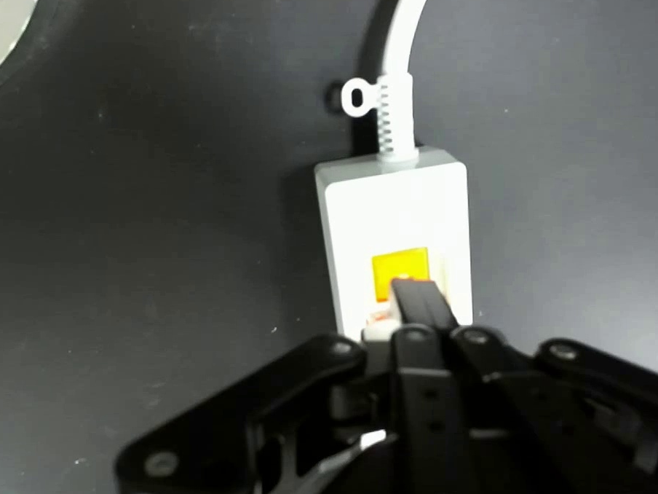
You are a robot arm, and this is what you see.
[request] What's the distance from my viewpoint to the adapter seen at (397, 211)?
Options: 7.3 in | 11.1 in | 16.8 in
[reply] 7.3 in
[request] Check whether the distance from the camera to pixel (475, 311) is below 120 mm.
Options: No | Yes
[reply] No
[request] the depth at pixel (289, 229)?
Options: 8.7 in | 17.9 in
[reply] 8.7 in
